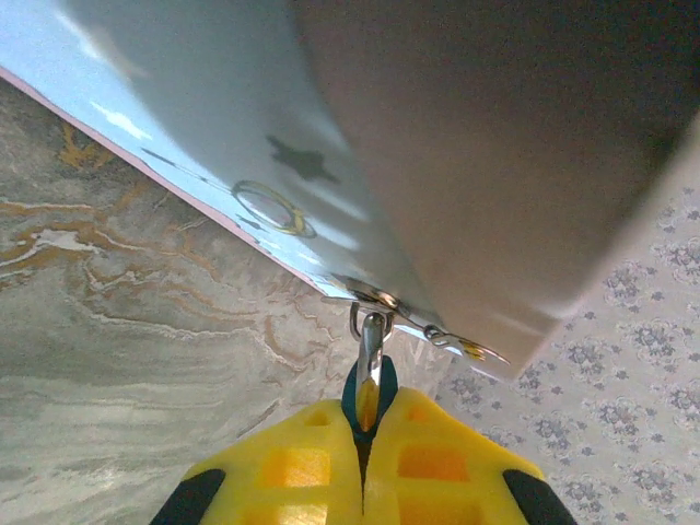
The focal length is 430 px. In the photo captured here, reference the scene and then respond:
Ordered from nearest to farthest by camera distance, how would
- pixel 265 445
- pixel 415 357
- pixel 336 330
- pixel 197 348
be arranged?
pixel 265 445 → pixel 197 348 → pixel 336 330 → pixel 415 357

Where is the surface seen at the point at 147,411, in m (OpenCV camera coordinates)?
(-0.056, 0.040, 0.114)

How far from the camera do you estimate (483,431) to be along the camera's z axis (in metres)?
0.637

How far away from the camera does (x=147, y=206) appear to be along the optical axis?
90mm

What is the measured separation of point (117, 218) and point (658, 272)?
0.666 metres

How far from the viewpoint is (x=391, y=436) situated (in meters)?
0.072

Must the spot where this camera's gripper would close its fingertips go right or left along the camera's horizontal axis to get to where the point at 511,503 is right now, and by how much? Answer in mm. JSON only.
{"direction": "right", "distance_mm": 19}

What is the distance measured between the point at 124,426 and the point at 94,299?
0.132ft

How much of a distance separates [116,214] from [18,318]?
0.99 inches

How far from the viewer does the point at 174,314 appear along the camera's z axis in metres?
0.109

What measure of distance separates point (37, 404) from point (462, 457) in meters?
0.083

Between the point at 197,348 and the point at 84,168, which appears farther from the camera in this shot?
the point at 197,348

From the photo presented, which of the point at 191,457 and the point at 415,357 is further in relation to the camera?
the point at 415,357

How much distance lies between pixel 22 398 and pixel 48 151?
49mm

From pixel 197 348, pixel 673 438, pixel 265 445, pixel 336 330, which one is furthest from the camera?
pixel 673 438

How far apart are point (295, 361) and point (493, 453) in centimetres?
12.3

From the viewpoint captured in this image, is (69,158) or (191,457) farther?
(191,457)

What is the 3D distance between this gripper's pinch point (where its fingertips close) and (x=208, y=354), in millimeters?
58

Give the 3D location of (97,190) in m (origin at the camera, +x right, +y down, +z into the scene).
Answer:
(-0.048, -0.014, 0.080)

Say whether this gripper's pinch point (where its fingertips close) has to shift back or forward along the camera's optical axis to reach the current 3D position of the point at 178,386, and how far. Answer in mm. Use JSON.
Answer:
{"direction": "forward", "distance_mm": 28}

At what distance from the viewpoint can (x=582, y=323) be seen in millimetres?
601

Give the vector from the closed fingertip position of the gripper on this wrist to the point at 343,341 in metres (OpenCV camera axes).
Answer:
(-0.007, 0.005, 0.127)

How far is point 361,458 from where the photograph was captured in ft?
0.219

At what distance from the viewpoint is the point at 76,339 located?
8.8 centimetres

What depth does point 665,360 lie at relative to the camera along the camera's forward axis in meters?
0.559

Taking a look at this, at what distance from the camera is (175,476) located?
0.136m

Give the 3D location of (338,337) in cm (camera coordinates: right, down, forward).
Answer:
(-0.8, 3.6, 21.0)
